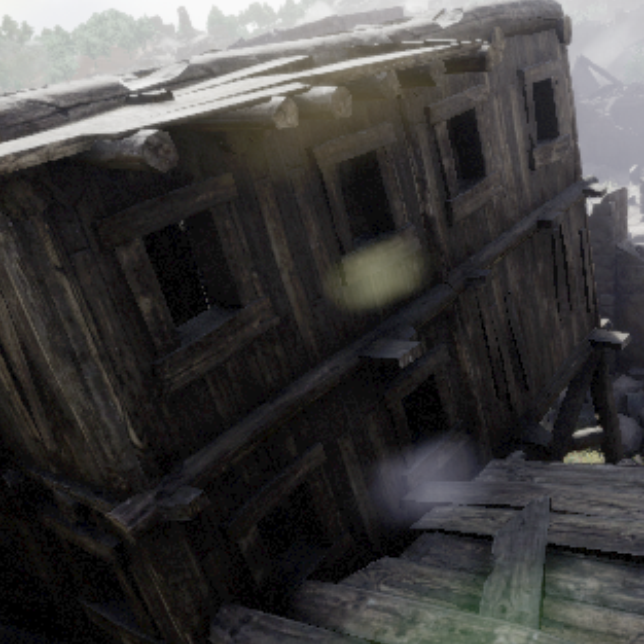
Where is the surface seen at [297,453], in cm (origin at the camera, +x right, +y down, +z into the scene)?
(-22, 132, 656)

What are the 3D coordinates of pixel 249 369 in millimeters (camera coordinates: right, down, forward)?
(-630, 448, 6132)

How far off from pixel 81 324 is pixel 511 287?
6392 millimetres

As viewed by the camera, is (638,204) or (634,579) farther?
(638,204)

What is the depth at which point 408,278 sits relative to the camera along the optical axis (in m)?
7.83

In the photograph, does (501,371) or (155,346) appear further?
(501,371)

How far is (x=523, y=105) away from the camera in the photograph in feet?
31.3

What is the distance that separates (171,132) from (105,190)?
2.37ft

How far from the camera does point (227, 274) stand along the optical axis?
5.97 m

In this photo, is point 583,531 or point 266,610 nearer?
point 583,531

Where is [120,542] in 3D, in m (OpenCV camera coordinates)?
(-1.73, 1.93, 5.87)

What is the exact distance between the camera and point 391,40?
293 inches

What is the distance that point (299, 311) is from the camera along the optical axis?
258 inches

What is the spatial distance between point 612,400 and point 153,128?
11.1m

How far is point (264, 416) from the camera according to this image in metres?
6.08

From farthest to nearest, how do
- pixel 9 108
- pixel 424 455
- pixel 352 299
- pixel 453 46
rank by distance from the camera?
1. pixel 424 455
2. pixel 352 299
3. pixel 453 46
4. pixel 9 108

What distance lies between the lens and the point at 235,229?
5.95 m

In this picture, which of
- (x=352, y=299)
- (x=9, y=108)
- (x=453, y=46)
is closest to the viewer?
(x=9, y=108)

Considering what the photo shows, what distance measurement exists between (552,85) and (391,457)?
6.41 m

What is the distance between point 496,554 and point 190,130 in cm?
432

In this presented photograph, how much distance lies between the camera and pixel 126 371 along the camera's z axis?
5.27 m

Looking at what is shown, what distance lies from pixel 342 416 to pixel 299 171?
100 inches

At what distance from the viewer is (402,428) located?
7707 mm
